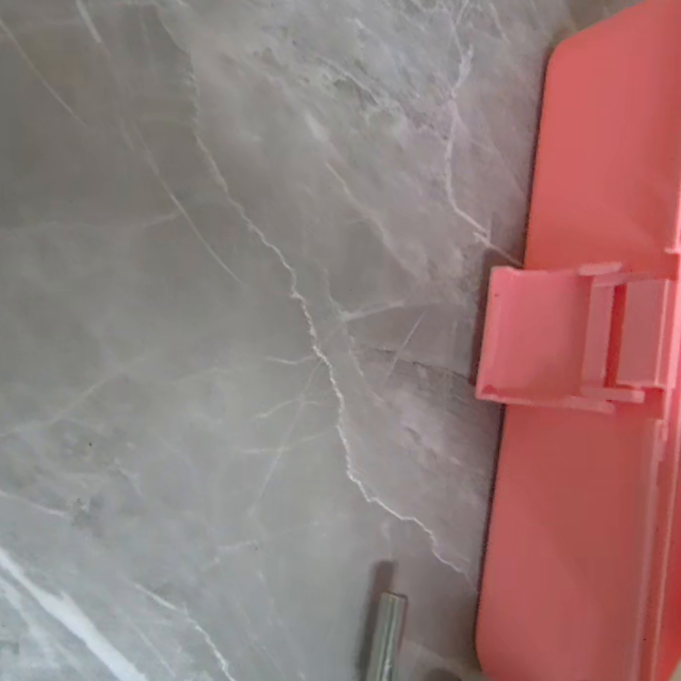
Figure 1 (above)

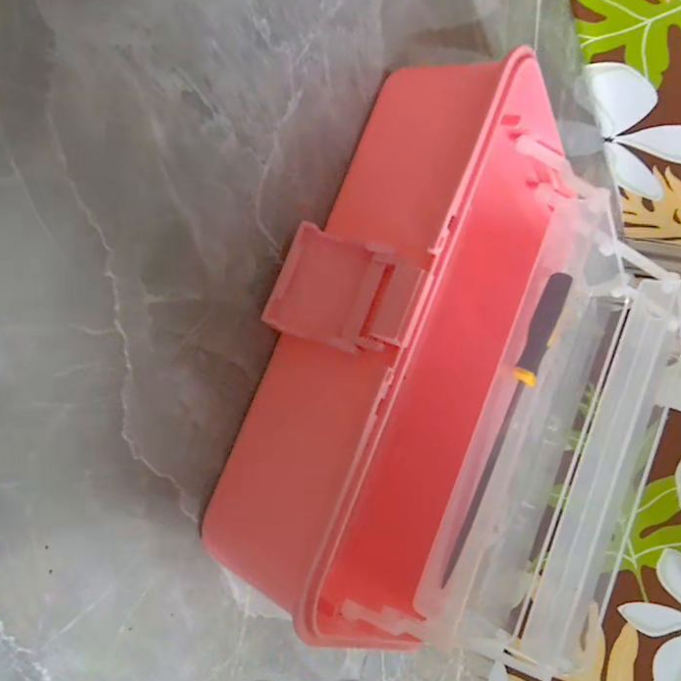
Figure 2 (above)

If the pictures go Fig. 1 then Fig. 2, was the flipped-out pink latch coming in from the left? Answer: no
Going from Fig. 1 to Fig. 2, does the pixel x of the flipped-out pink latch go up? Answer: no
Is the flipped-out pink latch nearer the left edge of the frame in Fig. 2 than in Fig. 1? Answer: yes
